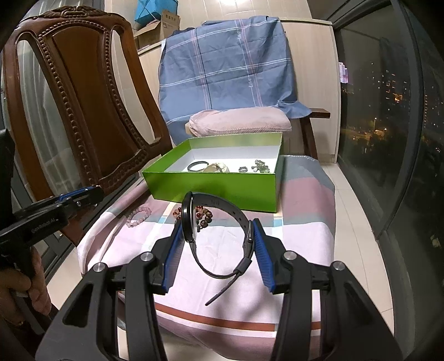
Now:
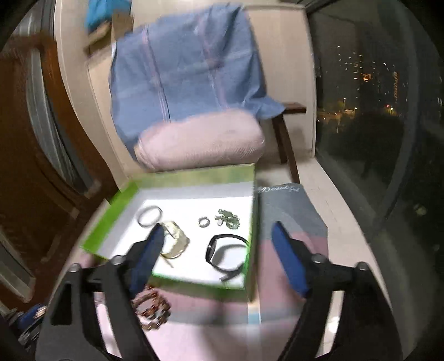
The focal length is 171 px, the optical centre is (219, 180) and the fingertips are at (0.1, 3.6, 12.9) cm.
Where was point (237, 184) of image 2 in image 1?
[269, 146]
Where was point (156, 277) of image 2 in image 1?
[208, 176]
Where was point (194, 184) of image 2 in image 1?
[237, 145]
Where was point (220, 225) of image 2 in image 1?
[255, 171]
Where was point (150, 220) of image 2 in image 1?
[200, 168]
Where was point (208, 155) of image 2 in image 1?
[248, 129]
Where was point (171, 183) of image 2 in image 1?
[219, 143]
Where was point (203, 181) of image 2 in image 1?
[244, 143]
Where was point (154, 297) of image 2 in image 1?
[201, 208]
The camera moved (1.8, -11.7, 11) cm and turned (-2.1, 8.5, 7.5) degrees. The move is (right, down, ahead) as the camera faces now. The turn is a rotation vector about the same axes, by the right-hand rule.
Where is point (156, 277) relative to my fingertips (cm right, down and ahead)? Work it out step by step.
Same point in image 1: (208, 176)
Lens distortion: too large to triangulate
Estimated depth ≈ 15.6 cm
Right of the camera ≈ -7.0 cm
Down from the camera ≈ 10.6 cm
Offset = (right, down, depth) - fingertips = (-7.0, 10.6, 15.6) - (0.1, 3.6, 12.9) = (-7.1, 7.0, 2.7) cm
Would closing now pinch that exact spot? no
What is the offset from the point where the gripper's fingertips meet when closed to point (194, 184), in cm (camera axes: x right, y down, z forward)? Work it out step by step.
Same point in image 1: (237, 145)
Lens distortion: small
Corrected for the turn = (237, 145) rotated by (2.1, -8.5, -7.5) degrees = (207, 138)
Parallax in y = 138 - 184 = -46 px
Pixels from centre = 138 - 180 = -42 px
Depth = (focal length · move down - pixels from centre · move ahead) / parallax = (171 · (-11.7) - (-42) · 11) / (-46) = (-2000.7 - (-462)) / (-46) = -1538.7 / (-46) = 33.5 cm
Right of the camera = (x - centre x) · depth / focal length = (194 - 219) · 33.5 / 171 = -4.9 cm
Down from the camera = (y - centre y) · depth / focal length = (184 - 180) · 33.5 / 171 = 0.8 cm
Offset = (right, down, depth) - fingertips = (-4.9, 0.8, 33.5) - (0.1, 3.6, 12.9) = (-5.0, -2.8, 20.6) cm
Would closing now pinch that exact spot? no
